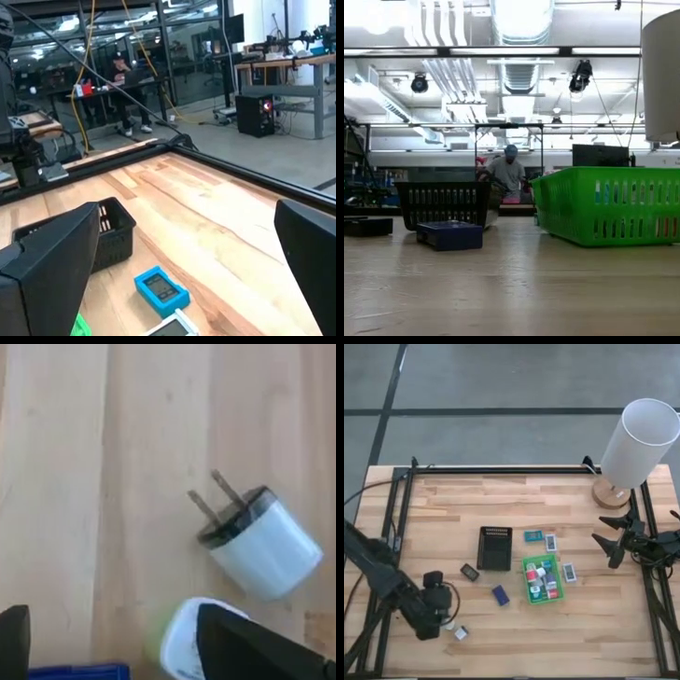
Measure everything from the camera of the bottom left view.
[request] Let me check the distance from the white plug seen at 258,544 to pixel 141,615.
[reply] 52 millimetres
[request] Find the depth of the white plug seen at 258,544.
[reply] 167 millimetres
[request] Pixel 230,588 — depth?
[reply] 188 millimetres
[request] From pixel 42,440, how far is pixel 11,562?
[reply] 52 millimetres
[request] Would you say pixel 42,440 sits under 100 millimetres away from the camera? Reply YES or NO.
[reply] NO
